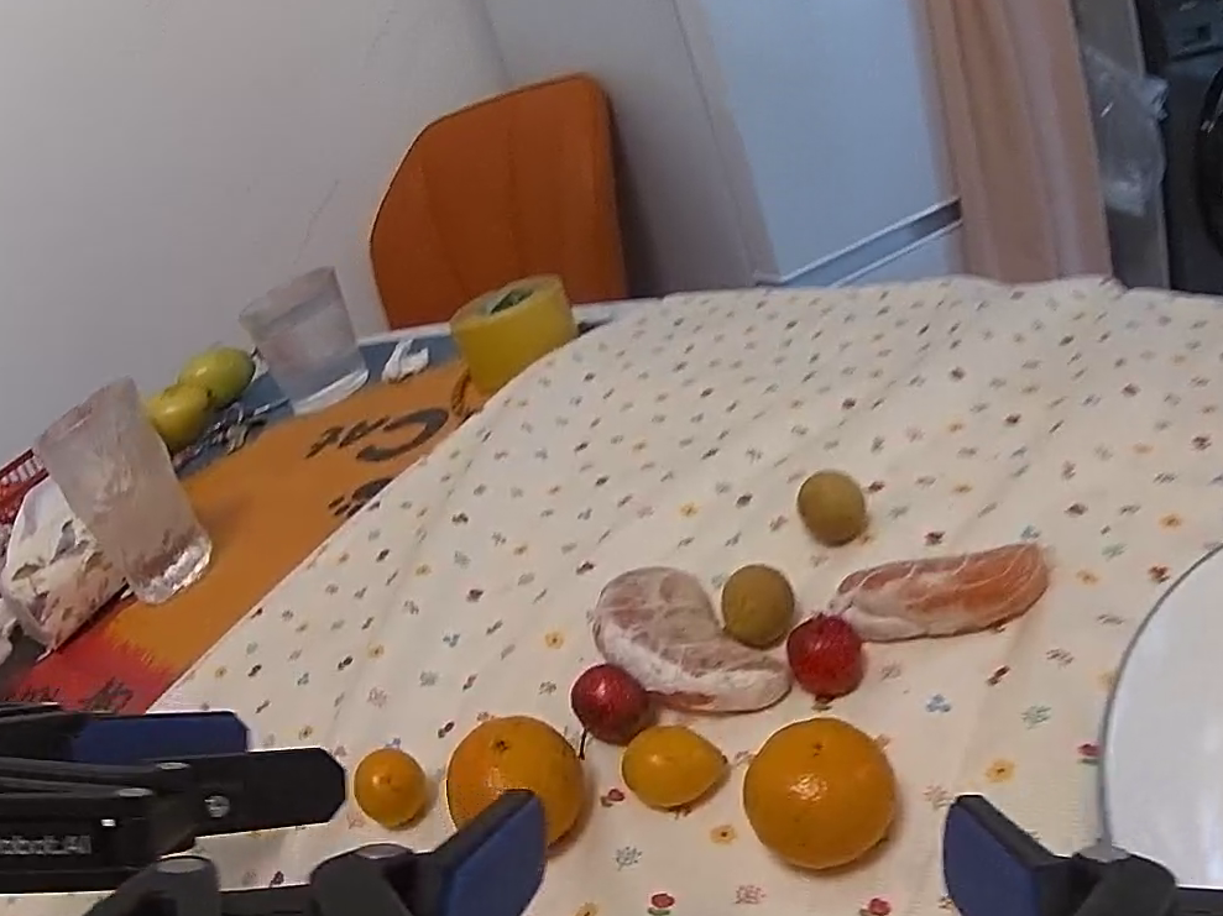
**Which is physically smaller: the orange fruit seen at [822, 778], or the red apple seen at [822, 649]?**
The red apple

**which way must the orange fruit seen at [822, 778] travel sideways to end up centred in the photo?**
Left

